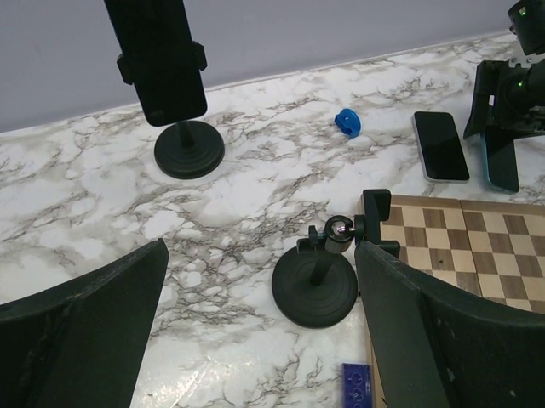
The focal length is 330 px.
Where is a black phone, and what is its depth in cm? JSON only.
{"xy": [150, 27], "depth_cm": 32.0}
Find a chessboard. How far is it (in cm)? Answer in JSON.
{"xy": [481, 246], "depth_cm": 44.8}
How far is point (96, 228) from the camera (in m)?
0.474
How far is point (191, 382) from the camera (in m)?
0.382
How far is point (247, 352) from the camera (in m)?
0.400
